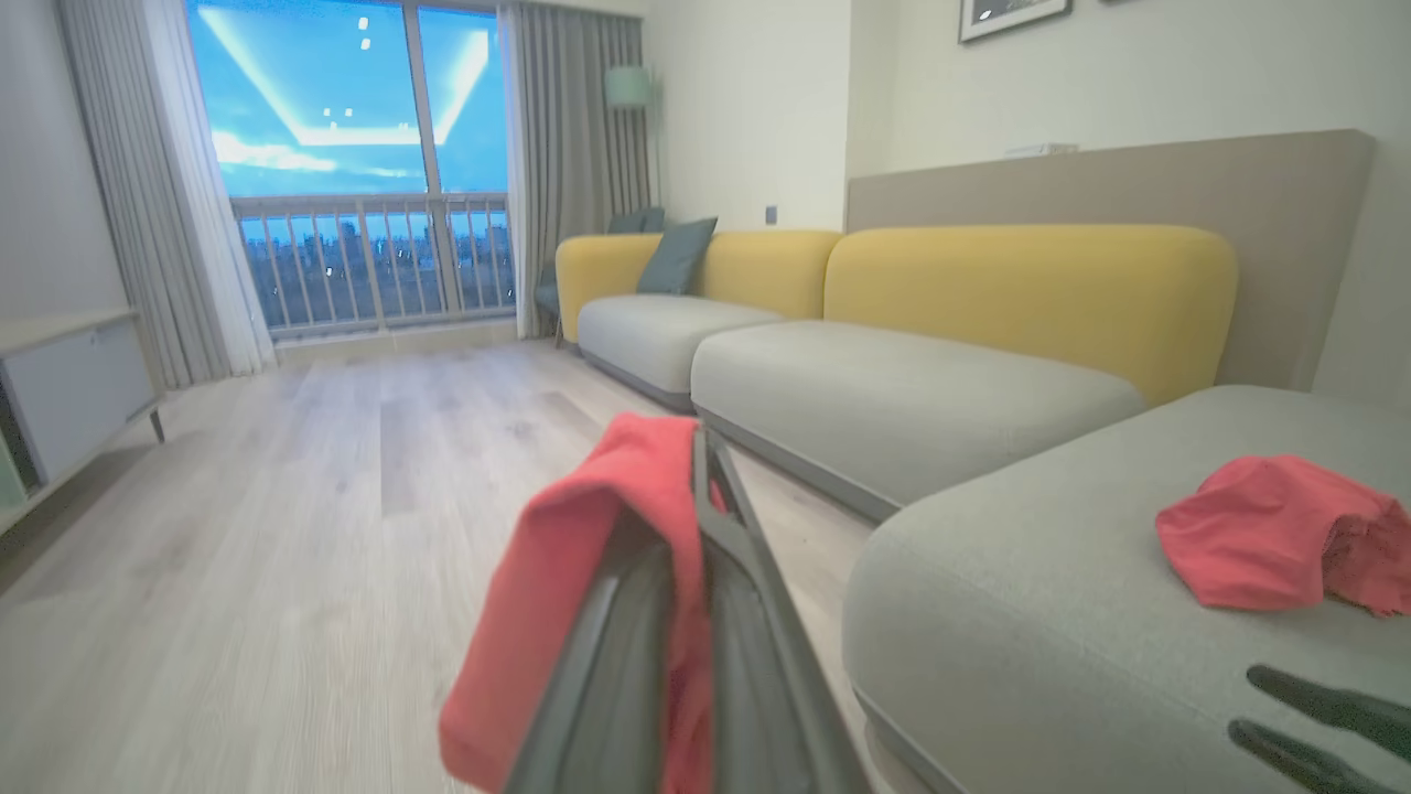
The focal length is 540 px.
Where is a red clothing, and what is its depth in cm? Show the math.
Position in the image: (1285, 533)
Edges: (1281, 608), (1289, 456)
Size in the image = sqrt((1289 - 1281)^2 + (608 - 456)^2) = 152 px
True size ≈ 13.0 cm
Depth = focal length * true size / size in the image = 540 * 13.0 / 152 = 46.2 cm
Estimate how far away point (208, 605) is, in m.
1.079
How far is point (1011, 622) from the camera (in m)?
0.520
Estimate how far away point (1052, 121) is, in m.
1.971
